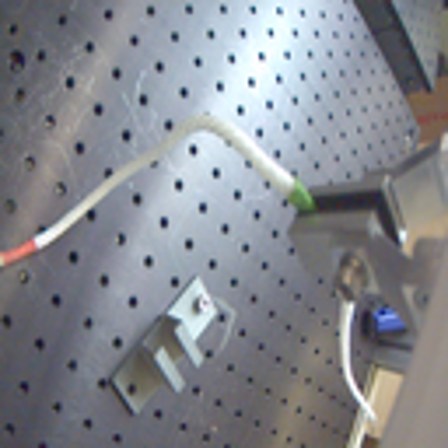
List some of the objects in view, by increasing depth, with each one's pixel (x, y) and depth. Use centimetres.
silver metal bracket: [152, 365]; 26.0 cm
brown cardboard box: [432, 110]; 107.9 cm

